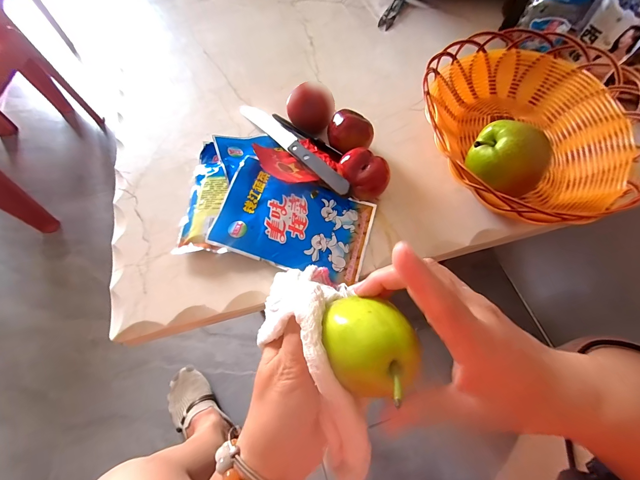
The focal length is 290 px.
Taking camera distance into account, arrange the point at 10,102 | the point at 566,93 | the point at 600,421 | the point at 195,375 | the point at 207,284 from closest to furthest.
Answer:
the point at 600,421 → the point at 207,284 → the point at 566,93 → the point at 195,375 → the point at 10,102

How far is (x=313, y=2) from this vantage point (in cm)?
50.6

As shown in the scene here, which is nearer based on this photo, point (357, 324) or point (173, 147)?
point (357, 324)

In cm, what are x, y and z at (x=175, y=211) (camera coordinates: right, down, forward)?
(-15.5, -3.0, 31.5)

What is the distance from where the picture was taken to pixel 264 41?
0.452 meters

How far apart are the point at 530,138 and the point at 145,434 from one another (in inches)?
32.34

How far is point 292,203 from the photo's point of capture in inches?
11.06

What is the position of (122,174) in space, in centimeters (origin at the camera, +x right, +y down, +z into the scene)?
(-22.5, -7.5, 33.6)

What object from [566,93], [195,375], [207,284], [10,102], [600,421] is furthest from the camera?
[10,102]

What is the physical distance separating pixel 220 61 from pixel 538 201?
1.478ft

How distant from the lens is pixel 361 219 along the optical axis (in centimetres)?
30.5

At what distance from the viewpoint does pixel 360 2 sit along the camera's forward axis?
1.663 feet

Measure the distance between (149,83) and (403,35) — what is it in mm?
386

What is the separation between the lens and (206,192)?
1.024 ft

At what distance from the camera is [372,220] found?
1.005ft

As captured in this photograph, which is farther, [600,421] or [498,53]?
[498,53]

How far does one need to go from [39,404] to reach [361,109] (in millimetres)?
856

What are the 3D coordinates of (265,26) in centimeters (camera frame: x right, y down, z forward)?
(-8.7, -34.4, 47.3)

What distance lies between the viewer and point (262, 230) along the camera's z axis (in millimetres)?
268

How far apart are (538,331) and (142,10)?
1076 mm

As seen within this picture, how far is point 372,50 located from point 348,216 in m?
0.306

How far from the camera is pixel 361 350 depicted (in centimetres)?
17.1

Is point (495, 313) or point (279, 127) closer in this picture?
point (495, 313)
